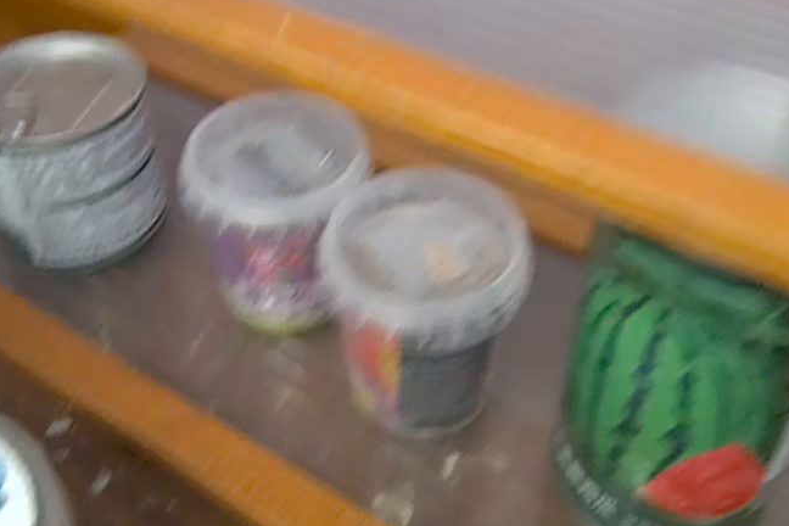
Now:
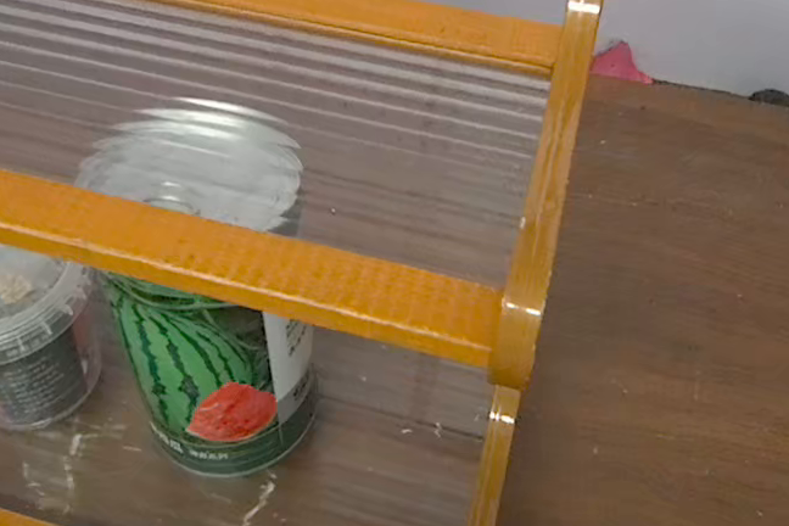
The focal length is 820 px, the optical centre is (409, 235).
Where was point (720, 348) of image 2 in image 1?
out of view
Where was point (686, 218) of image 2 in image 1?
out of view
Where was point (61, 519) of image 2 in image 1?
out of view
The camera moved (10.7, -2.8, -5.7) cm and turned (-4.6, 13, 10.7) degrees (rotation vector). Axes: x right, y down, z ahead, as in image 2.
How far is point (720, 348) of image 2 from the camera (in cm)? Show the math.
Same point in image 1: out of view, so can't triangulate
Depth by eye: about 41.5 cm
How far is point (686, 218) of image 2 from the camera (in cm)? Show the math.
Same point in image 1: out of view, so can't triangulate
Depth by eye: about 47.7 cm
